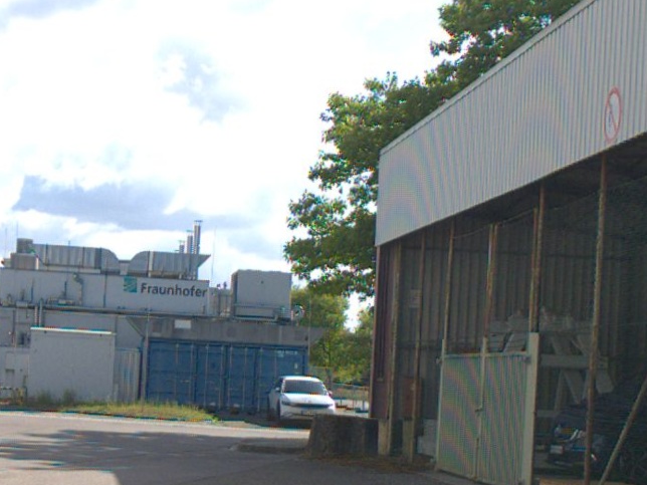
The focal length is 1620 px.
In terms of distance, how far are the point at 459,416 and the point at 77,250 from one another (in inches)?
1650

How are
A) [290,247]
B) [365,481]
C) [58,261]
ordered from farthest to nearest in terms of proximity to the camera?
[58,261], [290,247], [365,481]

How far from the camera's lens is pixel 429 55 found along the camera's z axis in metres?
37.7

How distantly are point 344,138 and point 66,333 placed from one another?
73.5 ft

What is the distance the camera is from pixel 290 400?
54.5 meters

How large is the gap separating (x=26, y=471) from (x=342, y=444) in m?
8.45

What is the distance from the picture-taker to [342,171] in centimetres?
4196

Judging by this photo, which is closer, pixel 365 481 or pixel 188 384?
pixel 365 481

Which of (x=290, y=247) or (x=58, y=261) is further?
(x=58, y=261)

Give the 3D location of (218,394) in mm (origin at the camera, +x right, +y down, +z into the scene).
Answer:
(-3840, 5308, 59679)

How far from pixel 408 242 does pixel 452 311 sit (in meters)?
5.41

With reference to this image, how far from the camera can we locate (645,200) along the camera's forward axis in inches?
1284

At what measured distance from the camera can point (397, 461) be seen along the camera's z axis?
28.5 metres

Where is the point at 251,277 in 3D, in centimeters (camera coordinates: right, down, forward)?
(-292, 137, 6608)

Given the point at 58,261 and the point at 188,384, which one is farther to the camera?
the point at 58,261

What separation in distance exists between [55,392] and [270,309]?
11.2 meters

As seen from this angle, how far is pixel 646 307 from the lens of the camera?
32461 millimetres

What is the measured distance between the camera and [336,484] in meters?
22.7

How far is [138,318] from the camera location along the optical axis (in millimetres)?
59404

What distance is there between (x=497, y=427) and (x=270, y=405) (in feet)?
115

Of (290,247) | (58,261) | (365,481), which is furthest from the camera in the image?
(58,261)

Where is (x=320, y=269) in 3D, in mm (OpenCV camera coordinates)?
(-84, 688, 43518)

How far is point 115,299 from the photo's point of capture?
65646 mm
